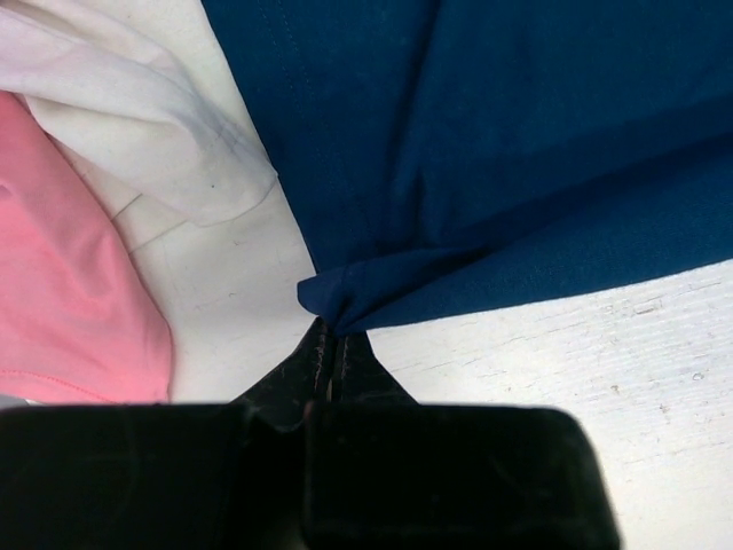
How far from the camera would you say pixel (698, 97) is, in inches? Roughly is fine. Return JSON.
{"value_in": 6}
What is the direct line distance between pixel (667, 485) and pixel (603, 162), in inches? Roughly is fine. Return JSON.
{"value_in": 7}
How far is pixel (368, 527) to pixel (698, 97), in inches? Roughly is fine. Return JSON.
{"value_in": 7}
What's the camera's distance to pixel (368, 527), in inches? Roughly is fine. Return JSON.
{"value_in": 1}
Pixel (21, 207): more than 5 inches from the lens or not? Return JSON.
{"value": true}
If you measured straight from pixel (21, 207) to pixel (305, 142) with a ruler, what would you get, in inches? Roughly is fine. Return JSON.
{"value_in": 4}
depth from camera for pixel (305, 142)
Report lengths in inches. Roughly is fine. Return JSON.
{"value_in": 7}
depth from camera for pixel (667, 485)
Report lengths in inches. Roughly is fine. Return JSON.
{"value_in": 9}
